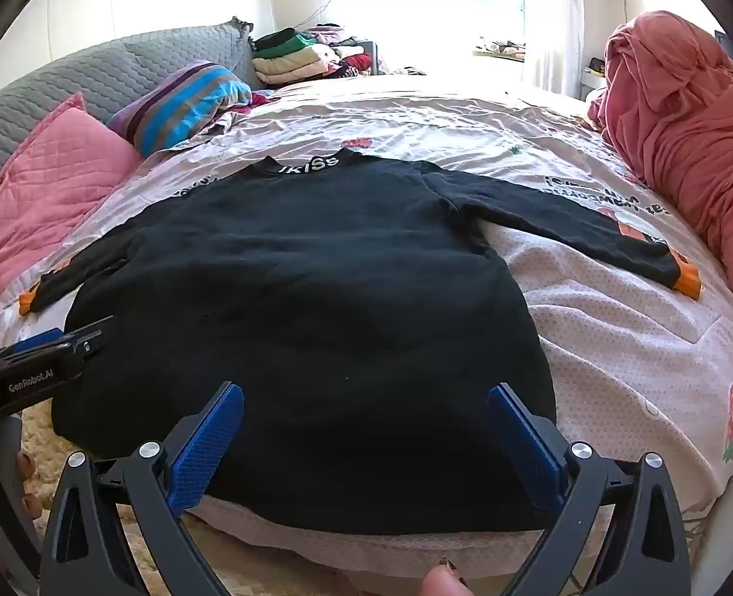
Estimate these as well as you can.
Looking at this photo, what's the depth of the surface at x=195, y=405 in m? No need to be exact. Format: JSON Answer: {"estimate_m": 0.16}
Tell me how far into the scene the surface at x=202, y=370 sits, measured from the camera. [m] No need to be exact. Format: JSON Answer: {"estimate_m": 0.18}
distance camera the surface at x=613, y=319
[m] No need to be exact. Format: JSON Answer: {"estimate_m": 0.17}
What is the distance between the camera and the surface at x=277, y=312 in m? No need to be exact. Format: JSON Answer: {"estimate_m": 0.20}
distance from camera to the surface at x=277, y=210 in m? No need to be exact. Format: JSON Answer: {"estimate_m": 0.34}
Determine whether the surface at x=157, y=354 is positioned at a distance of less than 0.27 meters from the camera. Format: JSON Answer: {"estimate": true}
What's the distance from my viewpoint to the surface at x=360, y=343 in m? No need to be exact. Format: JSON Answer: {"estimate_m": 0.18}
